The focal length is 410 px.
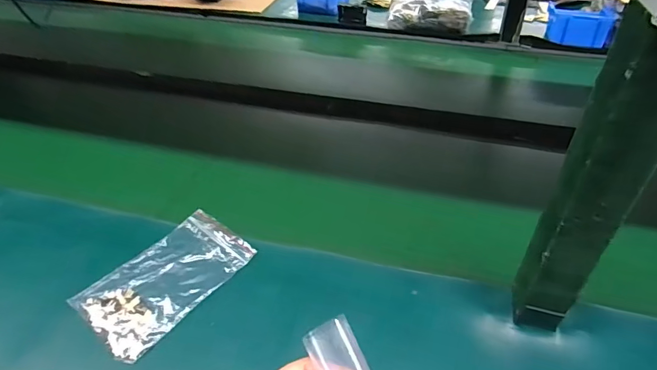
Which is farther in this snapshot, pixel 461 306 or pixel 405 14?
pixel 405 14

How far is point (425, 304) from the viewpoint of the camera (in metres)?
0.41

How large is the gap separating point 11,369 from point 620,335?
0.55m

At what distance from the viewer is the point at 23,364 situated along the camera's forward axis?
39.8 cm

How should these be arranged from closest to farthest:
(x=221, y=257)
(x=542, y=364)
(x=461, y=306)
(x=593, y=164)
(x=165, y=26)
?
1. (x=593, y=164)
2. (x=542, y=364)
3. (x=461, y=306)
4. (x=221, y=257)
5. (x=165, y=26)

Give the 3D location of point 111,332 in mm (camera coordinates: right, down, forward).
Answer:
(-199, 136, 413)

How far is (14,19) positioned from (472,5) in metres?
1.00

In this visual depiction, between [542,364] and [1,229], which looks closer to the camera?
[542,364]

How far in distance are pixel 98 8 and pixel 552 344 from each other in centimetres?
109.8

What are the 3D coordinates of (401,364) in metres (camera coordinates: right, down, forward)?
(0.070, 0.166, 0.381)

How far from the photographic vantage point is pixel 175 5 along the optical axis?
3.542 feet

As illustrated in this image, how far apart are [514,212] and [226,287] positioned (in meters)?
0.33

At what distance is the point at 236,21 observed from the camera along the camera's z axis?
97.7 centimetres

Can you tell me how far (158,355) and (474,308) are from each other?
0.30 m

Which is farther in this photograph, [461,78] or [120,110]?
[120,110]

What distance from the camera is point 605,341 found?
1.219 ft

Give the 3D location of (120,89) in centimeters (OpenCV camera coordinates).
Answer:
(-46.5, -21.8, 98.5)

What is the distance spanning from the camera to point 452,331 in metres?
0.39

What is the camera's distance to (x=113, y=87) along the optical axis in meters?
0.98

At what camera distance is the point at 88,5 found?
39.14 inches

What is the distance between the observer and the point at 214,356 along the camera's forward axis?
394 millimetres

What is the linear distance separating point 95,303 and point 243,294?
143 millimetres

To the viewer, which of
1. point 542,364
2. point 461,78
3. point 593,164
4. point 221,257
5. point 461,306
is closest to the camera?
point 593,164
